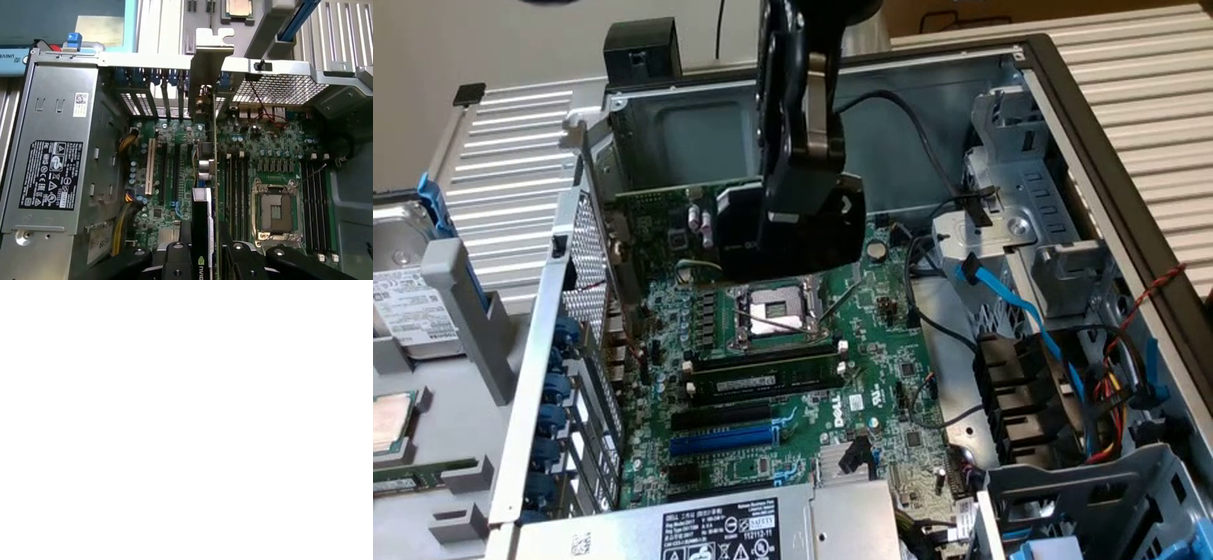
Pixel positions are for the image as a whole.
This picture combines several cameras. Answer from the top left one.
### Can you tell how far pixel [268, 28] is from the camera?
The camera is 33.4 cm from pixel [268, 28].

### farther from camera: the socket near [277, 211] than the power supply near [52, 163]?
Yes

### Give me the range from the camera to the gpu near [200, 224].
About 11.3 cm from the camera.

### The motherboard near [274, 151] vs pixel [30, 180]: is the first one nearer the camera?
No

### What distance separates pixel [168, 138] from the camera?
37.5 cm, roughly.

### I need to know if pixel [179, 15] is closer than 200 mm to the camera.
No

